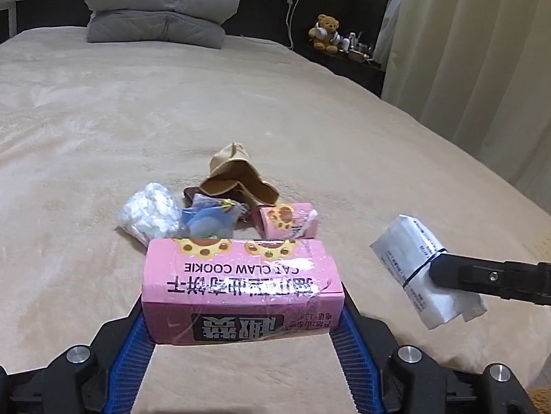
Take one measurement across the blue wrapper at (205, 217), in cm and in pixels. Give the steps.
Actual size ≈ 4.8 cm
Endpoints: (182, 214), (237, 223)
Size in pixels = √((237 − 182)² + (223 − 214)²) = 56 px
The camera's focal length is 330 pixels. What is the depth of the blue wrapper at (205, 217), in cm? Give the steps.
Depth = focal length × actual size ÷ size in pixels = 330 × 4.8 ÷ 56 = 28.3 cm
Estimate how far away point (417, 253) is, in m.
0.18
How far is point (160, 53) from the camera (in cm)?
100.4
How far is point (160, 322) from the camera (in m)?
0.10
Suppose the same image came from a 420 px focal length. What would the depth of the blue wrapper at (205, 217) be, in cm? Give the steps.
Depth = focal length × actual size ÷ size in pixels = 420 × 4.8 ÷ 56 = 36.0 cm
